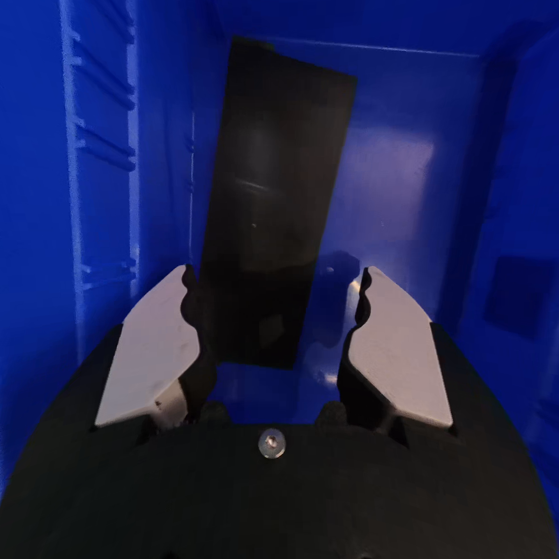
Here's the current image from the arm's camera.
What's the distance to the thin black slab @ [272, 211] from the camera position? Tell me briefly.
14.8cm.

The surface at [264, 19] is it farther from camera than the surface at [433, 328]?
yes

How far is the blue bin @ [393, 181] from me, looking through this camera? Tell me briefly.
Depth: 14.4cm.

From the camera, how far is the surface at [443, 512]? Tell me briefly.
Somewhere near 4.1cm.

